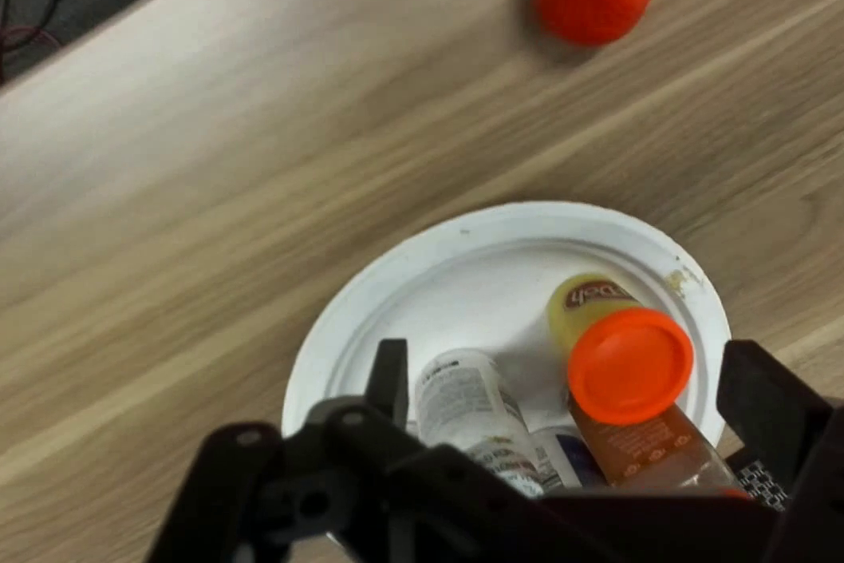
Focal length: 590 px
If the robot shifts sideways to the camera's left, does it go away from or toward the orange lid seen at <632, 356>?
Away from.

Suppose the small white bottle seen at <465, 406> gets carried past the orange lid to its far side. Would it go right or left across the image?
Right.

